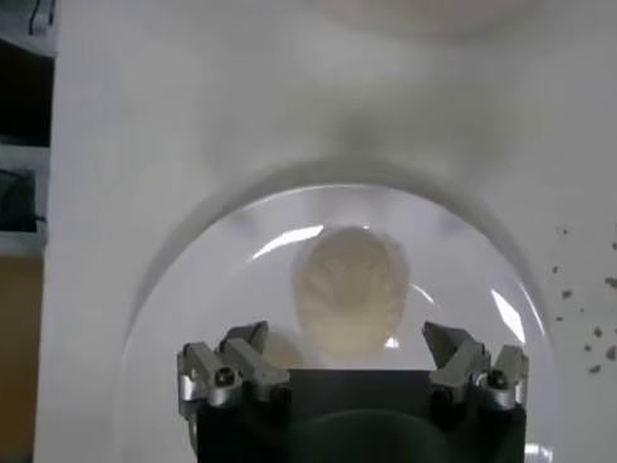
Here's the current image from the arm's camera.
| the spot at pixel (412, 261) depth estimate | 31 cm |
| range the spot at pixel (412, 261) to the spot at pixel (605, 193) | 17 cm |
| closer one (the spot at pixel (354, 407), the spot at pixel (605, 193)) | the spot at pixel (354, 407) |
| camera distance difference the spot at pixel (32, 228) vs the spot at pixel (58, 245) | 53 cm |
